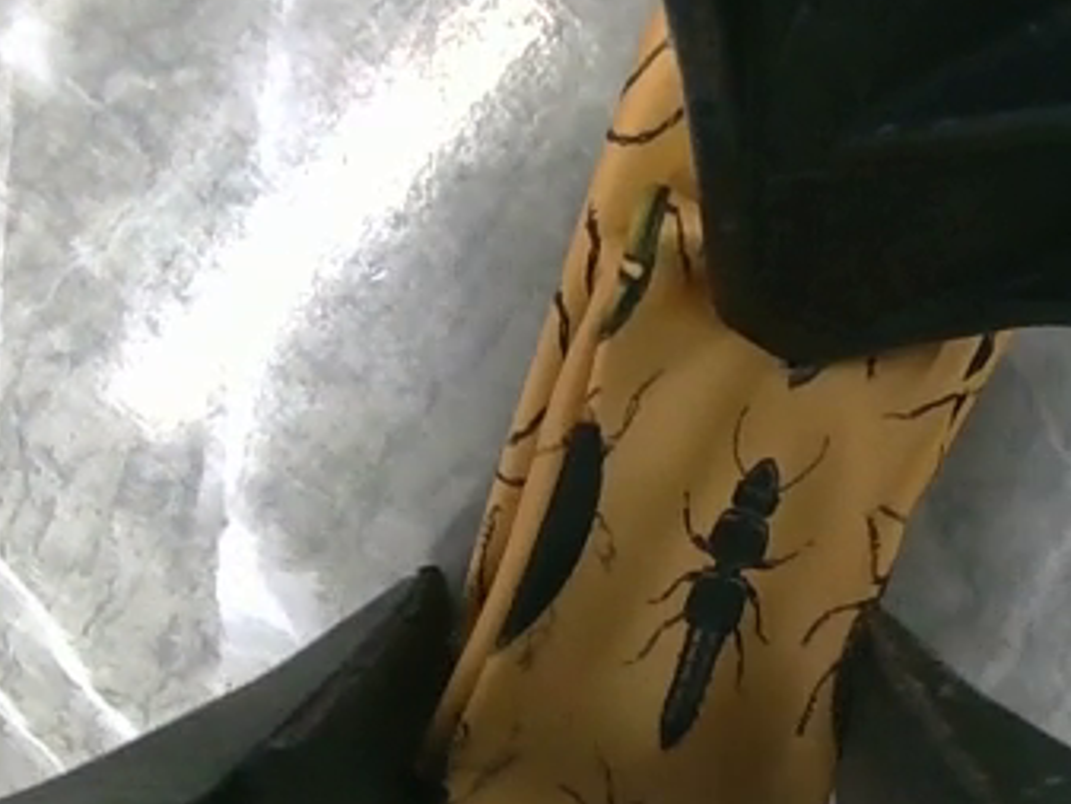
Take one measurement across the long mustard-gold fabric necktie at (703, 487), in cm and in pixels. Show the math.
Physical span ≈ 4.1 cm
Edge pixels: (517, 417), (891, 558)
Span in pixels = √((891 − 517)² + (558 − 417)²) = 400 px
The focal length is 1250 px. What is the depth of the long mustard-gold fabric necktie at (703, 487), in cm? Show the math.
Depth = focal length × physical span / span in pixels = 1250 × 4.1 / 400 = 12.8 cm
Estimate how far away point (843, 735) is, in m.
0.13
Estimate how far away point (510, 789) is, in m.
0.13
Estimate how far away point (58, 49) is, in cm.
13.2
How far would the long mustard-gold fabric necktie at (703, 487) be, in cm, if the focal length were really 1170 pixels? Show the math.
Depth = focal length × physical span / span in pixels = 1170 × 4.1 / 400 = 12.0 cm
